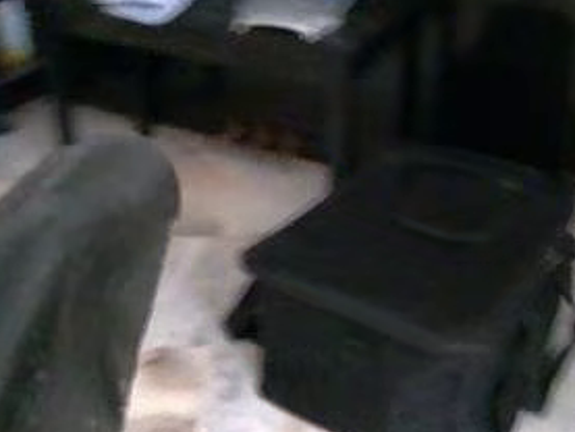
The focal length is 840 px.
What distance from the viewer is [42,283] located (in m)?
0.071

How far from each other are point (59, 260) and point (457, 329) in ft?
3.129

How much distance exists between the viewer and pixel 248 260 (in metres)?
1.115

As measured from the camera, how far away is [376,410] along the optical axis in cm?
108.9

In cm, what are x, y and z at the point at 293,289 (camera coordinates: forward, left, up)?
(107.3, -1.0, -9.2)

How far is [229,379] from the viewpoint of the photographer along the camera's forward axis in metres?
1.250

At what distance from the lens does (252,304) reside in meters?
1.306

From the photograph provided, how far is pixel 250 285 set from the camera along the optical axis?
1.309 m

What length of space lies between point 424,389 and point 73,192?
994mm

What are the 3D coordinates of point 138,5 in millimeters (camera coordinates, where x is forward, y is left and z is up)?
(1349, 241, 346)

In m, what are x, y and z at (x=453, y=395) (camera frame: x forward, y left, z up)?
(1.027, -0.206, -0.219)

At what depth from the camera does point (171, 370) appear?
4.159 ft

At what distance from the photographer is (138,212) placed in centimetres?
9.1

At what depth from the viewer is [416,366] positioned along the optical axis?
1016 mm
